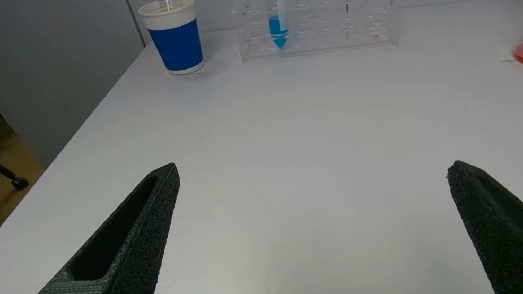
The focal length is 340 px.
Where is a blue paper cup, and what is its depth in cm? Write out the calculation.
Pixel: (170, 24)
Endpoints: (153, 41), (198, 31)
Size in the image = sqrt((198 - 153)**2 + (41 - 31)**2) = 46 px
True size ~ 6.4 cm
Distance from the camera = focal length * true size / size in the image = 340 * 6.4 / 46 = 47.3 cm
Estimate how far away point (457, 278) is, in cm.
22.3
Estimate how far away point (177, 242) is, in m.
0.275
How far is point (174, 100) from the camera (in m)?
0.460
